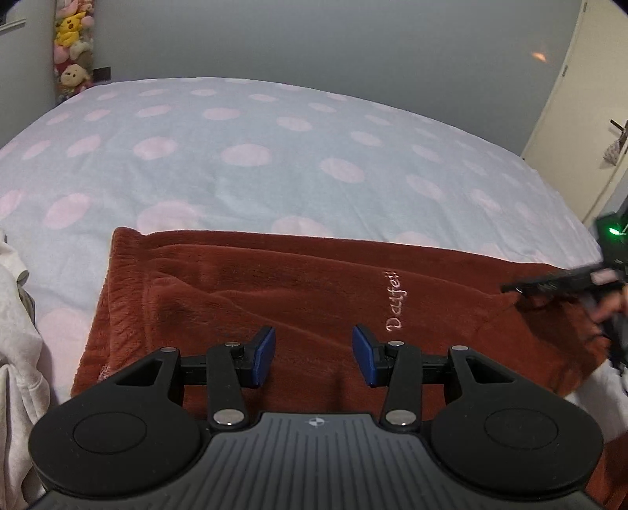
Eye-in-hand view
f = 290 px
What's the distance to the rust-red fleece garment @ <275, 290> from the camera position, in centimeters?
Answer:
21.7 centimeters.
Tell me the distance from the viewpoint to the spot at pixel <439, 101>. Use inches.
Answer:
56.7 inches.
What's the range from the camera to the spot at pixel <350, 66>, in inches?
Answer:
50.6 inches.
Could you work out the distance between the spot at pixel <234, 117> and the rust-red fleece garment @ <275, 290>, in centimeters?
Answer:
42.4 centimeters.
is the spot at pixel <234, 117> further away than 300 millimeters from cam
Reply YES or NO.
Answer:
YES.
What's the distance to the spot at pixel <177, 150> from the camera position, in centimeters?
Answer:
37.1 centimeters.
